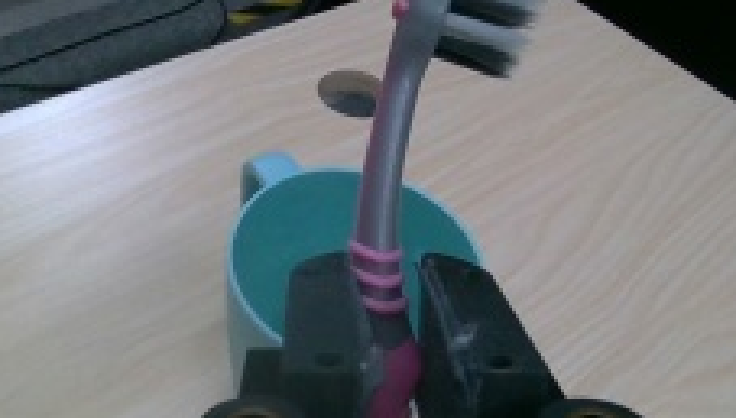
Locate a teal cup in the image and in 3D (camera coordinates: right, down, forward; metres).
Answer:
[273, 228], at (-0.035, 0.008, 0.261)

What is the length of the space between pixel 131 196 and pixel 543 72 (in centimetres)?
30.7

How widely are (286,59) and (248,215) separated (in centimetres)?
25.7

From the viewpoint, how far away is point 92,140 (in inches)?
15.31

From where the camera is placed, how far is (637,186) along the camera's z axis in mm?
451

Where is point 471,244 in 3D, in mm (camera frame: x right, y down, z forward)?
(35, 13, 247)

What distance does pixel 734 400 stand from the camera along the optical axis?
1.147 ft

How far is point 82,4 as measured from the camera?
1647 mm

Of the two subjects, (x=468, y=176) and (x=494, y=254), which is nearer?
(x=494, y=254)

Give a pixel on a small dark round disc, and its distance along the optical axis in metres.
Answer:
(348, 85), 0.481 metres

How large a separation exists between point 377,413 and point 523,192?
34.6cm

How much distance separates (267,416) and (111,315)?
0.872 ft

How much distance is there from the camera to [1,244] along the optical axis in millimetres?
328

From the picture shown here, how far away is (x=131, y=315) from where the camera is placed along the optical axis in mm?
315

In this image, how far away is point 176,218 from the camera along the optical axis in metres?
0.361

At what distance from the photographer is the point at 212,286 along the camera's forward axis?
1.102 ft

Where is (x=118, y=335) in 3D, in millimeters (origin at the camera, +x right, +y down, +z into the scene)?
(-113, 57, 307)

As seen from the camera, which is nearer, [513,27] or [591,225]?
[513,27]

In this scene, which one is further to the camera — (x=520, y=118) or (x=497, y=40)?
(x=520, y=118)
